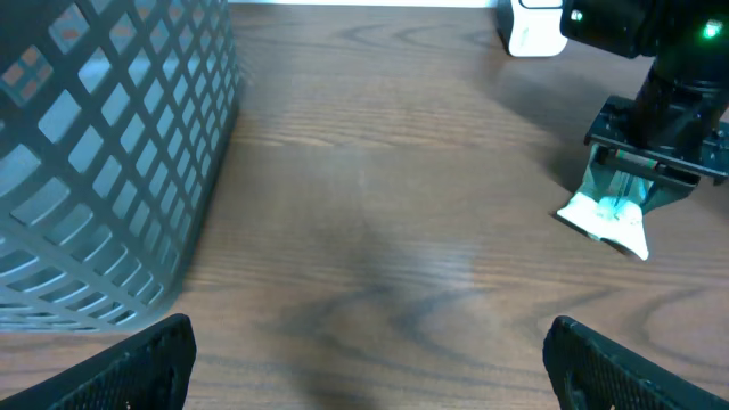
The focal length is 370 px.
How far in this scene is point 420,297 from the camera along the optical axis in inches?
13.56

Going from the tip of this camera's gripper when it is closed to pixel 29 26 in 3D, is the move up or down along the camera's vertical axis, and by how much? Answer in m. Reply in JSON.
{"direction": "up", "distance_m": 0.109}

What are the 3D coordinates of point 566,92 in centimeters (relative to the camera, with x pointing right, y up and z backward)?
(28.2, 16.0, -52.0)

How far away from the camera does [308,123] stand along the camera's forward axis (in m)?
0.47

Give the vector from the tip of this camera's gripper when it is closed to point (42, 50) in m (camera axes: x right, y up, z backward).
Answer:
(-0.142, 0.102, -0.065)

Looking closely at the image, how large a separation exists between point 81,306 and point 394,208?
27.6cm

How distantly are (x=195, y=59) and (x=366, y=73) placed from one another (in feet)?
0.89

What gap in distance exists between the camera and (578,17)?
27.0cm

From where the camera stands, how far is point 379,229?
0.38 metres

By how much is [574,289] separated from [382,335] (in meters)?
0.19

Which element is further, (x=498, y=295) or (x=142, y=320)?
(x=498, y=295)

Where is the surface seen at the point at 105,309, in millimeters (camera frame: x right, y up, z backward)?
(-184, -73, -256)

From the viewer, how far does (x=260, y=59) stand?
21.55 inches

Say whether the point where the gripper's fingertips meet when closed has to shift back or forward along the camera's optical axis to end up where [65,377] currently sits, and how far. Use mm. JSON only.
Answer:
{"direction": "back", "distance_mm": 31}

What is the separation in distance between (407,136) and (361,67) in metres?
0.15

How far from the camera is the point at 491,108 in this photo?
1.627 feet

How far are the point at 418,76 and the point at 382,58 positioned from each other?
0.220ft

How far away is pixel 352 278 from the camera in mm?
353

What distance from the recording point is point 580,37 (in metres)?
0.28

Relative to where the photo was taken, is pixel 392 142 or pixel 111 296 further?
pixel 392 142

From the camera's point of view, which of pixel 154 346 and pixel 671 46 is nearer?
pixel 154 346

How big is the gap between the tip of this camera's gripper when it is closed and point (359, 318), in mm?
246

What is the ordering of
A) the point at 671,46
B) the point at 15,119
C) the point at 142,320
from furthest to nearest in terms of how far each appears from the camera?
1. the point at 142,320
2. the point at 671,46
3. the point at 15,119

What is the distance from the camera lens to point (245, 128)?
0.46 meters

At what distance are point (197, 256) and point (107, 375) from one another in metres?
0.32

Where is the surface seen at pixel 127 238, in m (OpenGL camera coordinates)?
(-0.156, -0.021, -0.238)

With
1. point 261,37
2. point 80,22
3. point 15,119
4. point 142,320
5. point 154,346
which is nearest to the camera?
point 154,346
